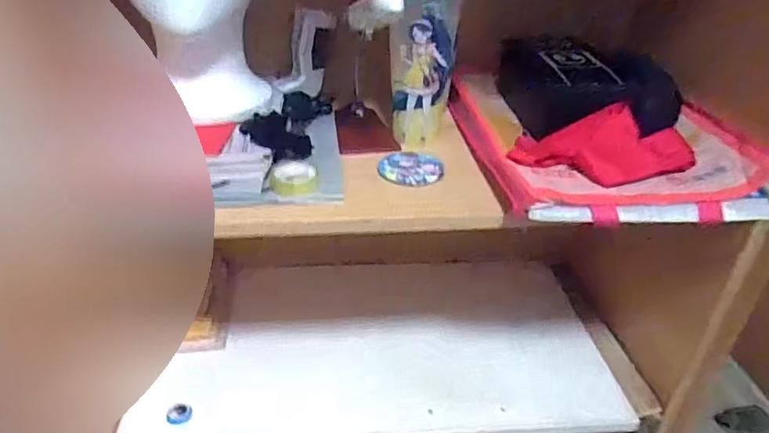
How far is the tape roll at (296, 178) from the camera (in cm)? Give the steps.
Edges: (269, 178), (317, 178)
Physical size ≈ 4.8 cm
Size in pixels = 317 - 269 = 48 px
Focal length ≈ 540 px
Depth = focal length * physical size / size in pixels = 540 * 4.8 / 48 = 54.0 cm
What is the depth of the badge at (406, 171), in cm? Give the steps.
Edges: (377, 165), (444, 174)
Physical size ≈ 7.3 cm
Size in pixels = sqrt((444 - 377)^2 + (174 - 165)^2) = 68 px
Depth = focal length * physical size / size in pixels = 540 * 7.3 / 68 = 58.0 cm
